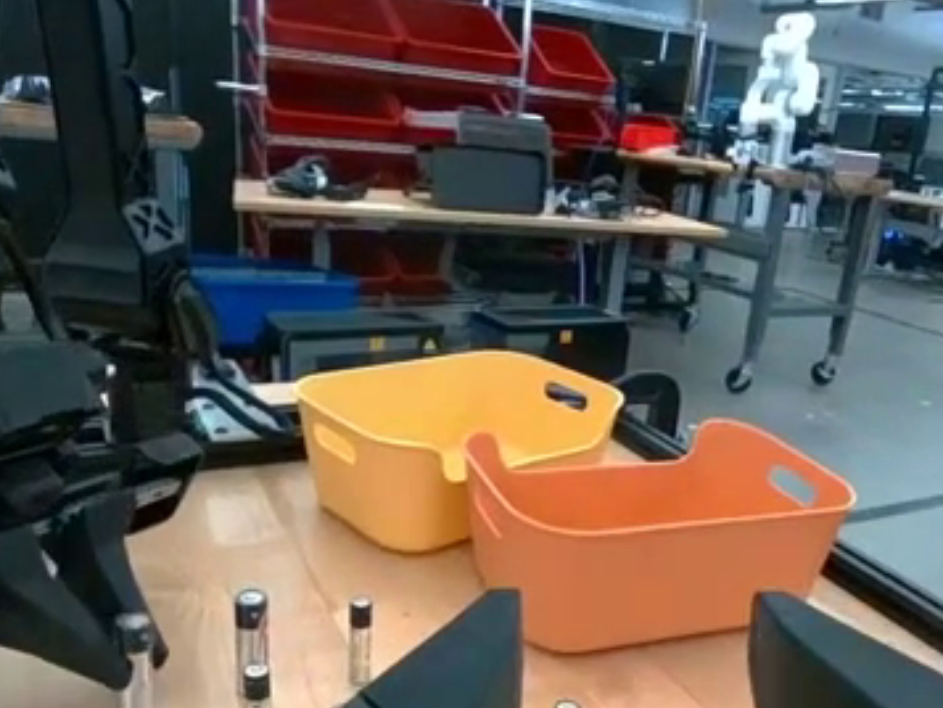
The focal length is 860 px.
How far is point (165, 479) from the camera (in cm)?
42.1
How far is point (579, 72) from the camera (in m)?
4.28
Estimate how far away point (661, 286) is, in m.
4.79
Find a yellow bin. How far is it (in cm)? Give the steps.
Pixel: (394, 413)
Edge pixels: (313, 471), (611, 427)
Span in the image = √((611 − 313)² + (471 − 427)²) = 301 px
Real span ≈ 19.9 cm
Depth = focal length × real span ÷ span in the image = 860 × 19.9 ÷ 301 = 56.9 cm
